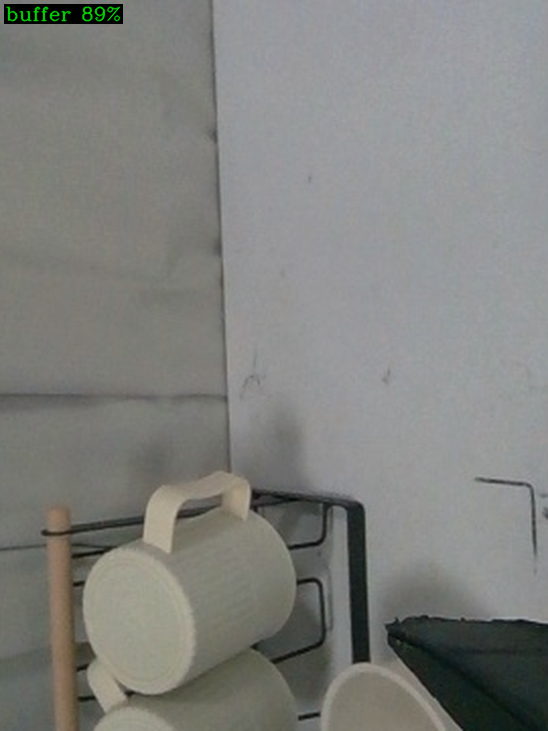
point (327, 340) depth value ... 527 mm
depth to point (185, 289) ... 601 mm
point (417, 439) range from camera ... 461 mm
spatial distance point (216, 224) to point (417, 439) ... 257 mm
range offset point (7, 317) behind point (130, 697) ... 89 mm
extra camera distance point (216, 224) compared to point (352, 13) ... 122 mm
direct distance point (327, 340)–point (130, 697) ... 247 mm
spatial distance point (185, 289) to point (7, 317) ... 148 mm
